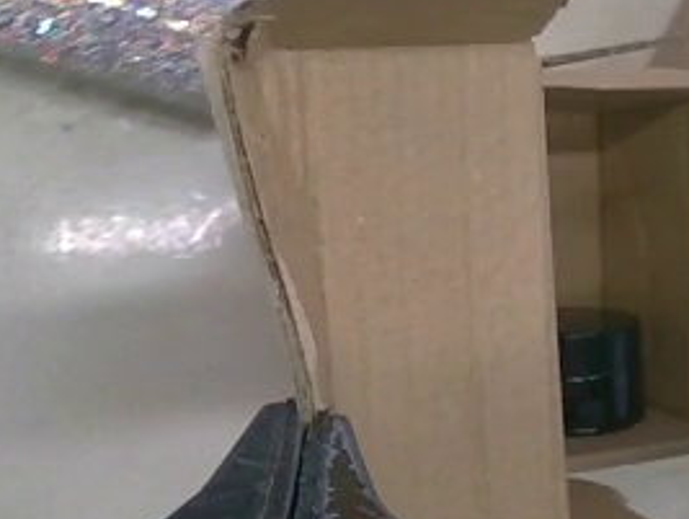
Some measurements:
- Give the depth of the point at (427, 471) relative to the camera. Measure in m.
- 0.177 m
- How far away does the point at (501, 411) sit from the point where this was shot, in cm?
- 18.8 cm
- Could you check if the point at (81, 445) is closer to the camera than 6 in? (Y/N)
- N
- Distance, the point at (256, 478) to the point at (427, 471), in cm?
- 7.2 cm
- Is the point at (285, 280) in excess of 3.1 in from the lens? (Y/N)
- Y
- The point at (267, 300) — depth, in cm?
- 32.4 cm
